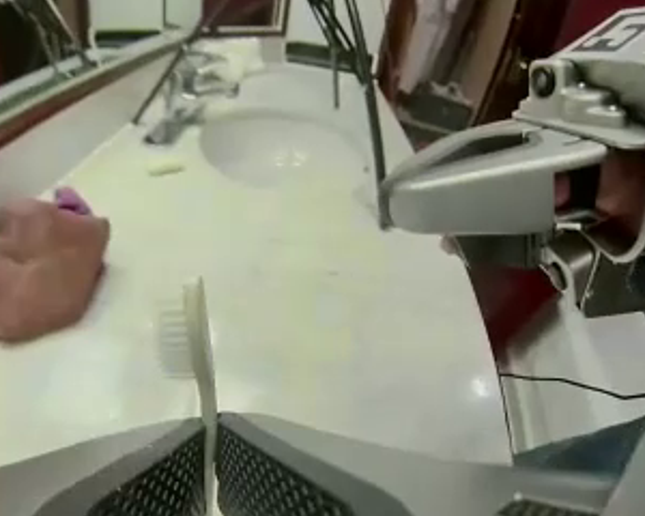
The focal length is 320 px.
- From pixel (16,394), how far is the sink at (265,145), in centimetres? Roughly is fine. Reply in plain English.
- Measured point to point, pixel (16,394) and the sink at (265,145) are 71 cm apart.
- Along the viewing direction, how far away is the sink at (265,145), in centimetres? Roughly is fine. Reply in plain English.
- The z-distance from the camera to the sink at (265,145) is 76 cm.
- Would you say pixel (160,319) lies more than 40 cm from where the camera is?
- no
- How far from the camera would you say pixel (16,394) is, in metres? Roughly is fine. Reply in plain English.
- Along the camera's viewing axis, pixel (16,394) is 0.17 m out.
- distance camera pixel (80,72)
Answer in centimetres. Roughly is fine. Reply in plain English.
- From where the picture was taken, pixel (80,72) is about 38 cm away.
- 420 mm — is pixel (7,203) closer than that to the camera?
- yes
